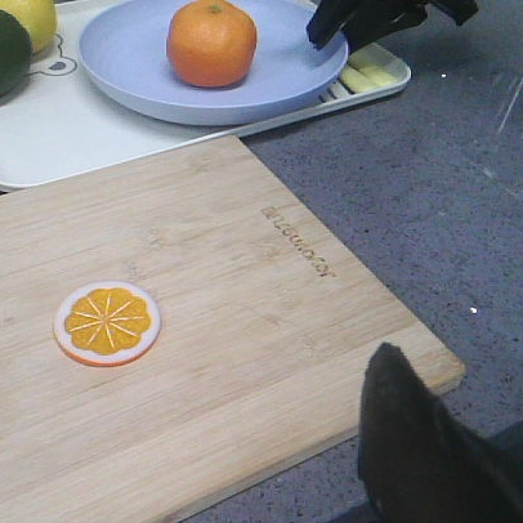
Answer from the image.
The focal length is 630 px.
**Question:** Does the orange slice fit in 0.04 m of space side to side? Yes or no?
**Answer:** no

